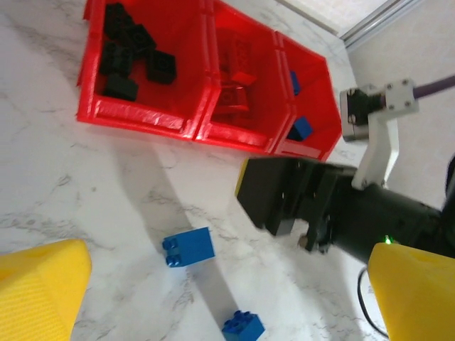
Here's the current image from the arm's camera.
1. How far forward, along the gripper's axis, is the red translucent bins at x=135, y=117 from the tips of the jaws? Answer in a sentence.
The axial distance from the jaws to the red translucent bins at x=135, y=117 is 20.0 centimeters.
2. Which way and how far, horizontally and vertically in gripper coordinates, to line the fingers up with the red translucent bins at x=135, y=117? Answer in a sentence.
The sideways and vertical offset from the gripper's axis to the red translucent bins at x=135, y=117 is 9.7 centimeters to the left and 2.0 centimeters down.
